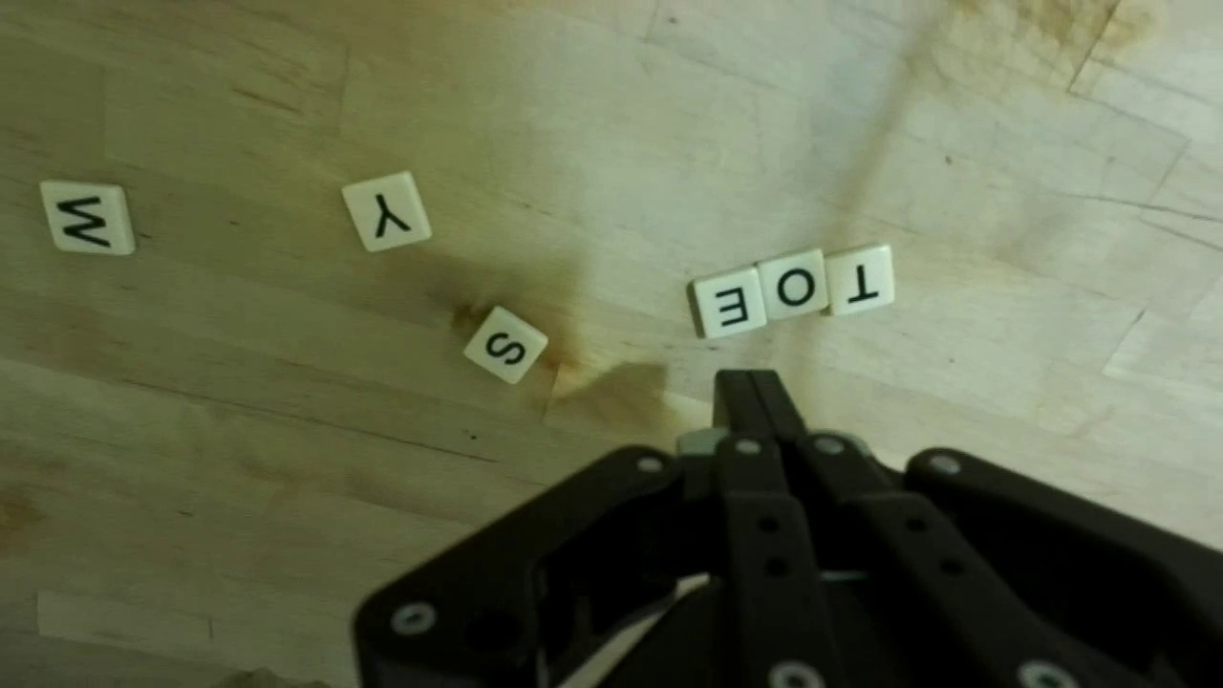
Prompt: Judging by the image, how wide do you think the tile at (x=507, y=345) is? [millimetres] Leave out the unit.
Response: 19

